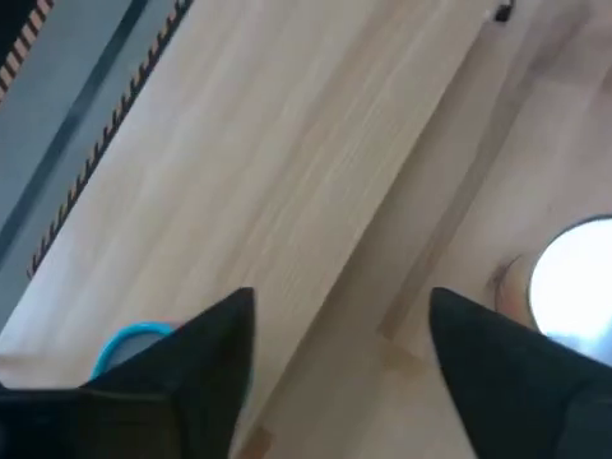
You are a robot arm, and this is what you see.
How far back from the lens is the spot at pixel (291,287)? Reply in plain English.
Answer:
Roughly 242 mm.
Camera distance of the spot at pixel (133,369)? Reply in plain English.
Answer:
64 mm from the camera.
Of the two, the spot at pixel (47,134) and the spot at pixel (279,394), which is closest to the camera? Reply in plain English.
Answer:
The spot at pixel (279,394) is the nearer one.
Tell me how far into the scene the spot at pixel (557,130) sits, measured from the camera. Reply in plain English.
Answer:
It's about 256 mm away.
